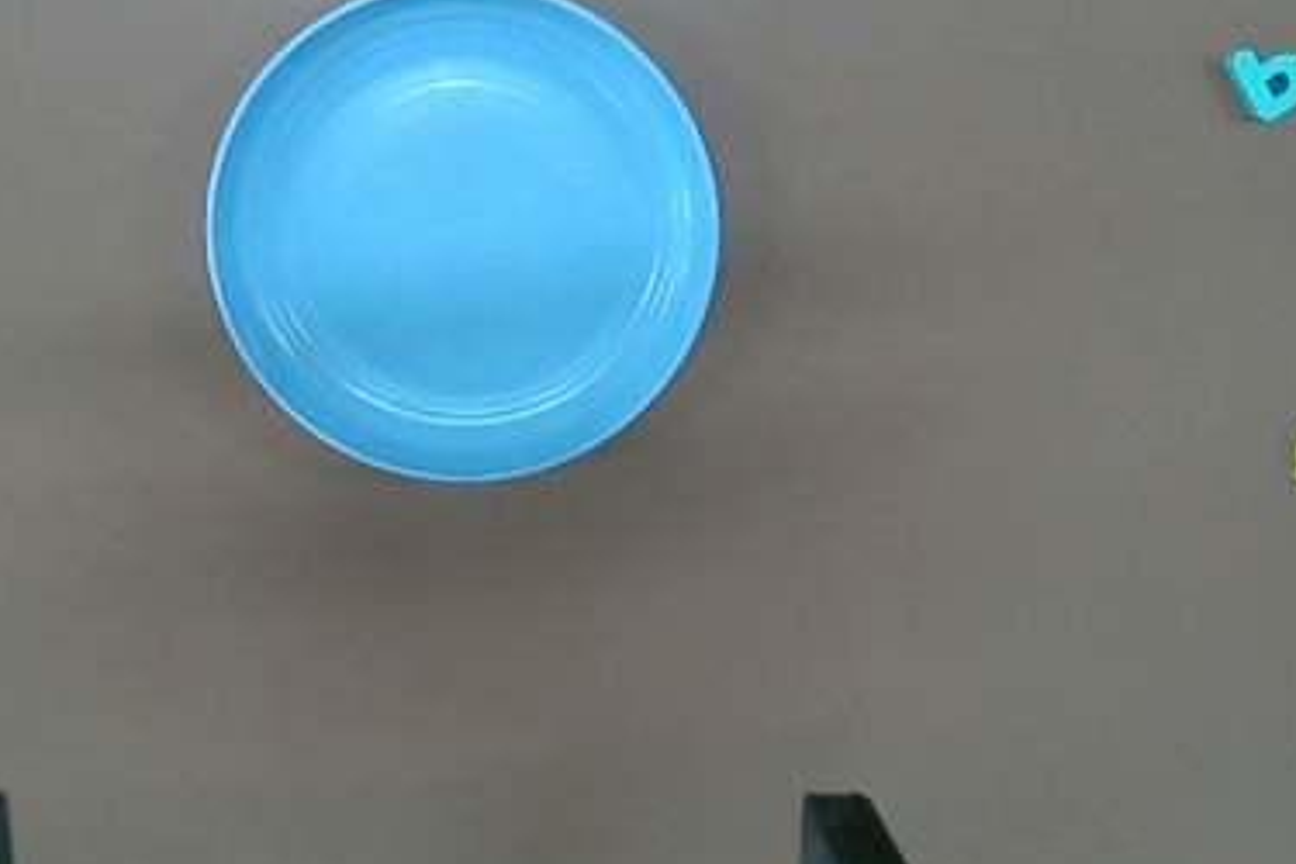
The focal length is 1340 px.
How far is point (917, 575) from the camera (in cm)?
57.6
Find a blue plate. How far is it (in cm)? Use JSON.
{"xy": [464, 222], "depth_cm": 53.5}
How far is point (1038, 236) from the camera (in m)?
0.542
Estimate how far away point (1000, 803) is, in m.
0.602
